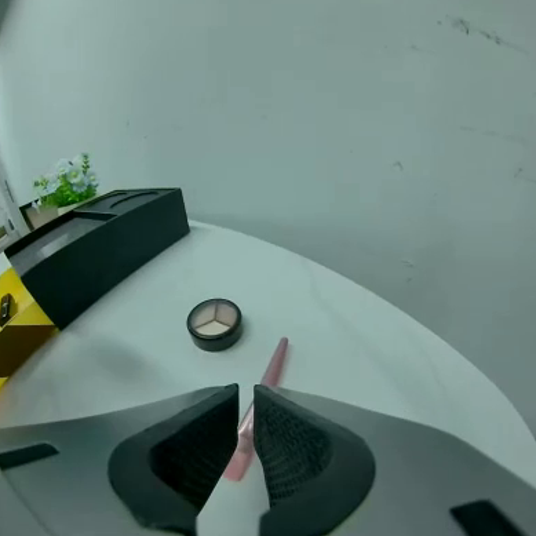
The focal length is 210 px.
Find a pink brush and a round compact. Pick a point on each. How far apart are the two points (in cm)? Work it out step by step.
Pink brush: pixel (241, 458), depth ≈ 11.0 cm
Round compact: pixel (214, 321), depth ≈ 18.0 cm
Offset across the image ≈ 8.2 cm
Depth offset = 18.0 - 11.0 = 7.0 cm
Straight-line distance = √(offset across the image² + depth offset²) = √(8.2² + 7.0²) = 10.8 cm
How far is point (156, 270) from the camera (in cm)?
27.8
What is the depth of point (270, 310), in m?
0.209
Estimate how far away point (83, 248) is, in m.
0.202
